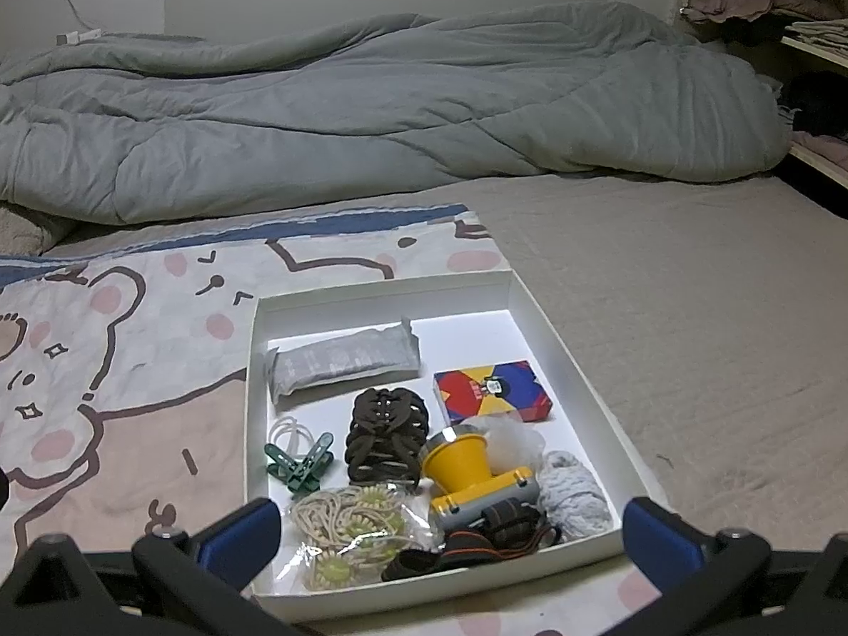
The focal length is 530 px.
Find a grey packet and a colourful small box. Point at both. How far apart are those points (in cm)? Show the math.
Grey packet: at (367, 354), depth ~ 48.7 cm
Colourful small box: at (486, 389), depth ~ 46.0 cm
Offset in the image plane ~ 11.3 cm
Depth offset = 48.7 - 46.0 = 2.7 cm
Straight-line distance = sqrt(offset in the image plane**2 + depth offset**2) = sqrt(11.3**2 + 2.7**2) = 11.6 cm
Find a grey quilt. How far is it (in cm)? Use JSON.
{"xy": [113, 128], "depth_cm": 70.4}
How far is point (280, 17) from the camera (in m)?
1.021
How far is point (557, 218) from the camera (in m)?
0.799
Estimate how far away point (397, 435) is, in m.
0.393
